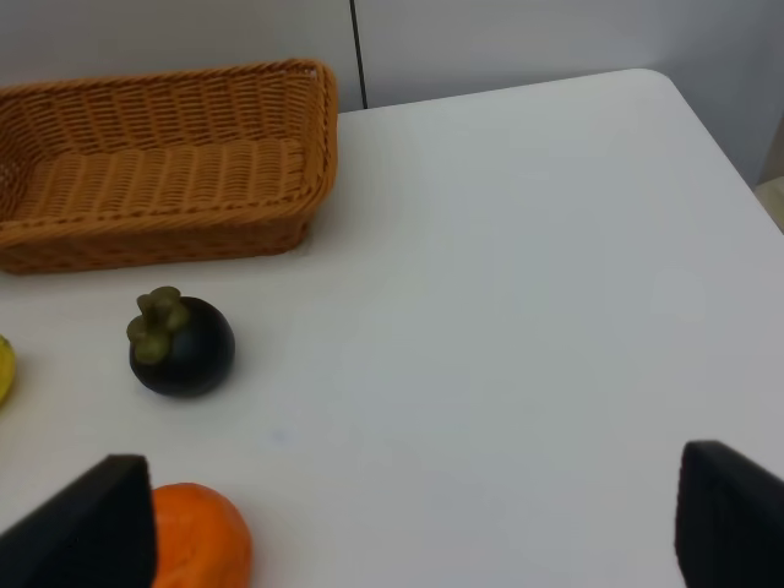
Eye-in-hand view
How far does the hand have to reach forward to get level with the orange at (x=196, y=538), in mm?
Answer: It's 189 millimetres.
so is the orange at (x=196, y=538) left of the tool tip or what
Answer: yes
